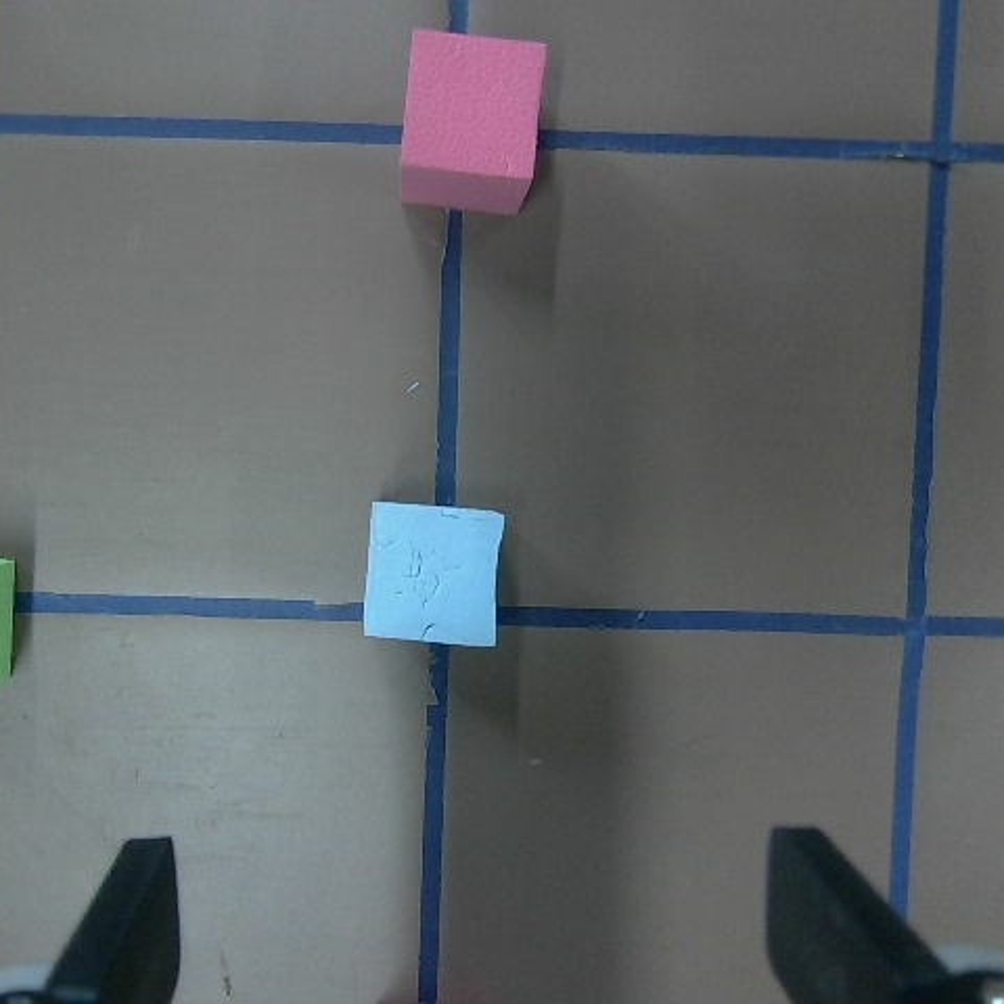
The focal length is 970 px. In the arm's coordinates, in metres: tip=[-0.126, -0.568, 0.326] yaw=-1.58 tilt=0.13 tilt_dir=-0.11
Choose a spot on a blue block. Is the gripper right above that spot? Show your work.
Blue block: pixel (434, 553)
Going straight down, the gripper lands at: (417, 645)
Offset right in the image ≈ 0.009 m
Offset up in the image ≈ 0.041 m
Image right, in the arm's axes = (cos(yaw), sin(yaw)) = (cos(-1.58), sin(-1.58)) = (-0.009, -1.000)
Image up, in the arm's axes = (-sin(yaw), cos(yaw)) = (1.000, -0.009)
Move = offset right × image right + offset up × image up = 0.009 × (-0.009, -1.000) + 0.041 × (1.000, -0.009) = (0.041, -0.009) m
New position = tip + move = (-0.126, -0.568) + (0.041, -0.009) = (-0.085, -0.577) m
Distance to move = √(0.041² + (-0.009)²) = 0.042 m
Lined up (within 0.02 m)? 0.042 ≥ 0.02, so no
